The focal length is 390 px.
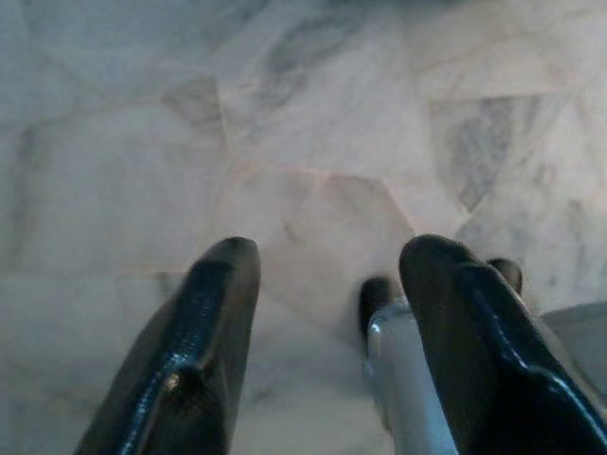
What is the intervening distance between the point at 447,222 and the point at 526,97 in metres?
0.243

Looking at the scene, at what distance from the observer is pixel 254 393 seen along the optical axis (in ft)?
2.102

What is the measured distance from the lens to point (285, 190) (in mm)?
640

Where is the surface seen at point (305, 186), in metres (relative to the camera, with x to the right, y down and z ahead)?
(-0.004, -0.067, 0.639)

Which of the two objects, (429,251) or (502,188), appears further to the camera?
(502,188)

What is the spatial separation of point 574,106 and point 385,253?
39.0cm

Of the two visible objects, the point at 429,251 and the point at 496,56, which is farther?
the point at 496,56

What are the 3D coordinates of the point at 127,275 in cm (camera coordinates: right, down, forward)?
(-30.9, 8.3, 65.7)

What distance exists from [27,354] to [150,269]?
1.128 ft

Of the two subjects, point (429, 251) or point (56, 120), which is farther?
point (56, 120)

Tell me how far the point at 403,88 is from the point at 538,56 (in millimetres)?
226

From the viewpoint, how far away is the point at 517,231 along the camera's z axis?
2.063ft

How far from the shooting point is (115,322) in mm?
672

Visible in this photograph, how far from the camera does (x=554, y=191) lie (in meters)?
0.629

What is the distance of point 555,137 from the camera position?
630 millimetres

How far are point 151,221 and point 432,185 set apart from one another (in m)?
0.472

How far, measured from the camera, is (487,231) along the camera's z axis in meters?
0.630

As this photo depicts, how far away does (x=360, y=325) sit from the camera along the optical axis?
635 mm

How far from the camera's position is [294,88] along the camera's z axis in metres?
0.641

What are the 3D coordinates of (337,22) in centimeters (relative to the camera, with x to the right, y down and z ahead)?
(4.7, -34.0, 64.0)

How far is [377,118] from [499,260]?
30.3 centimetres
